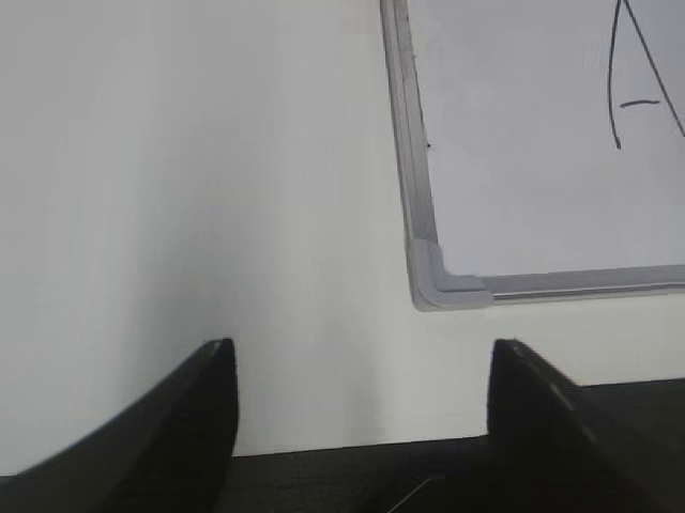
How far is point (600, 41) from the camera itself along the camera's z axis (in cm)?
41.0

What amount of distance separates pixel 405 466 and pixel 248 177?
0.699 ft

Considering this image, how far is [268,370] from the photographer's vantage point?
32.7cm

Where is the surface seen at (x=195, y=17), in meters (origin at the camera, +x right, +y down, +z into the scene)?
(-0.115, -0.174, 0.415)

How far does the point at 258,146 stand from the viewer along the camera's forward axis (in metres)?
0.38

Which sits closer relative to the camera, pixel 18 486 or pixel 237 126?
pixel 18 486

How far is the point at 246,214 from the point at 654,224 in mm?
278

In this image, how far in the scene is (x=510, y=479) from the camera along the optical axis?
10.5 centimetres

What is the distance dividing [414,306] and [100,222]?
21.8cm

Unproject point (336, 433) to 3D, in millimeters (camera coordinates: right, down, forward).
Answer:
(-4, 116, 315)

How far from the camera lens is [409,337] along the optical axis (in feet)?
1.10

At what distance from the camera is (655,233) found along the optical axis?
0.36 m

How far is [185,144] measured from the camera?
378 millimetres

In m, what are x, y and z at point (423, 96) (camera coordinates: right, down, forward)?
(0.060, -0.106, 0.392)

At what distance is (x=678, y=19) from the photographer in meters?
0.42

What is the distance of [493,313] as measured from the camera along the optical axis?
13.48 inches

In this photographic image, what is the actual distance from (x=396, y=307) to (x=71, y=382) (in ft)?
0.67

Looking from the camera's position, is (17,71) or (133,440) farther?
(17,71)

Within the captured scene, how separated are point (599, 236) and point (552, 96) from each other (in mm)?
111

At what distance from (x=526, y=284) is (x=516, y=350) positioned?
0.25 metres

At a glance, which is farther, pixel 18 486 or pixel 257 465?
pixel 257 465
